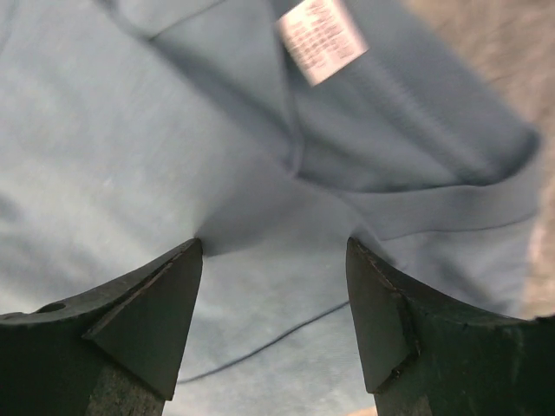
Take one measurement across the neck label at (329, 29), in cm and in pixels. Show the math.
True size ≈ 2.4 cm
Edge pixels: (291, 55), (350, 16)
Size in pixels = √((350 − 291)² + (55 − 16)²) = 71 px
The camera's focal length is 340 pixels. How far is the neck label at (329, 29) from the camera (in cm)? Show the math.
Depth = focal length × true size ÷ size in pixels = 340 × 2.4 ÷ 71 = 11.5 cm
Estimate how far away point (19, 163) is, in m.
0.16
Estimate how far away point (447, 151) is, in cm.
13.6
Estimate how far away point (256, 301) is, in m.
0.17
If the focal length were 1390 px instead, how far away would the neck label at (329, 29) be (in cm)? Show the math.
Depth = focal length × true size ÷ size in pixels = 1390 × 2.4 ÷ 71 = 47.0 cm
